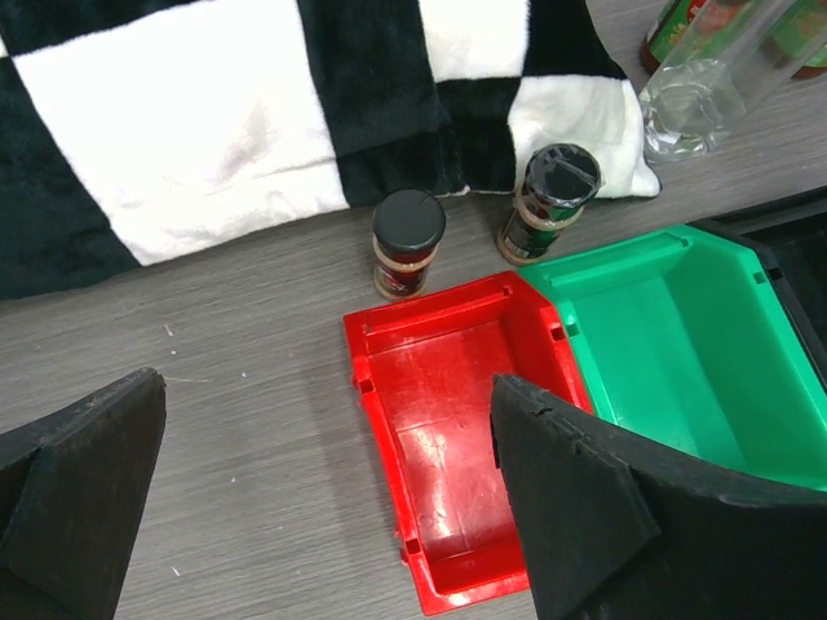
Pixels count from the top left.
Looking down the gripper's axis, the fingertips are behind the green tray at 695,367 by 13.3 centimetres.
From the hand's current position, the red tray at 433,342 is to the right.
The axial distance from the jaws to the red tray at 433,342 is 15.7 centimetres.
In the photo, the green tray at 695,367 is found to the right of the gripper.
